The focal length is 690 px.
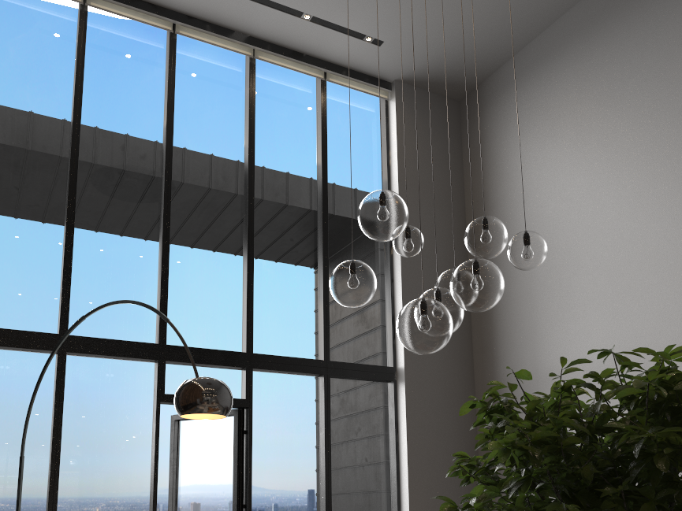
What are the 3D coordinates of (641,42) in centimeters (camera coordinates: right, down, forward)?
(271, -189, 662)

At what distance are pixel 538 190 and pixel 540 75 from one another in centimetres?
126

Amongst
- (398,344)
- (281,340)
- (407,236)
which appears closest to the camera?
(407,236)

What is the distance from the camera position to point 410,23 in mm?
7718

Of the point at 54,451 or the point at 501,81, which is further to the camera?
the point at 501,81

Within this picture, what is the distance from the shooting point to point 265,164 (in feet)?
25.2

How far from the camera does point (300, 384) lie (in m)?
7.01

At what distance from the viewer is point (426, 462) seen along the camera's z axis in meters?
7.11

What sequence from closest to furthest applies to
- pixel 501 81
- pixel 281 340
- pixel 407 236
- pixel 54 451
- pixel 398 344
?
pixel 407 236 < pixel 54 451 < pixel 281 340 < pixel 398 344 < pixel 501 81

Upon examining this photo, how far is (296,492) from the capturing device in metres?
6.60

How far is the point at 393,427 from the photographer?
287 inches

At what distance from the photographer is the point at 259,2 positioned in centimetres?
743

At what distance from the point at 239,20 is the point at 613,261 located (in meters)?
4.47

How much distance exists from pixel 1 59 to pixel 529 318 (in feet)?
18.4

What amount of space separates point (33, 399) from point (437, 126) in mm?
5759

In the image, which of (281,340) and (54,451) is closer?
(54,451)

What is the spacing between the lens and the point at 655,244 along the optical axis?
5998 mm

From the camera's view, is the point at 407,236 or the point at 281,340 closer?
the point at 407,236

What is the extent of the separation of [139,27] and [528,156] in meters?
4.22

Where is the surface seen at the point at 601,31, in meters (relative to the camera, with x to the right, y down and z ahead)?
(2.51, -2.12, 7.09)

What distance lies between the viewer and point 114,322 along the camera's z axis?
634 cm

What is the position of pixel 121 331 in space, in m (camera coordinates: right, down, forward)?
(-2.01, 0.69, 6.34)

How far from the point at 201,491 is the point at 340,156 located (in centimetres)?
405
